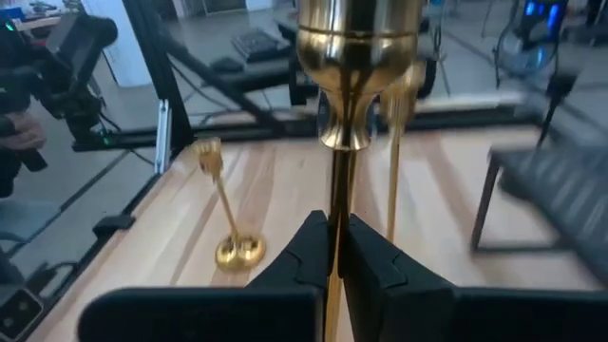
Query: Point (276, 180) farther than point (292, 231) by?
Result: Roughly 10.4 cm.
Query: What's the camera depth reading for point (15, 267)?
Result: About 36.5 cm.
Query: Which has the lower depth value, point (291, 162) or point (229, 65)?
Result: It's point (291, 162).
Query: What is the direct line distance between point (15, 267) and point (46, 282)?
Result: Approximately 4.5 cm.
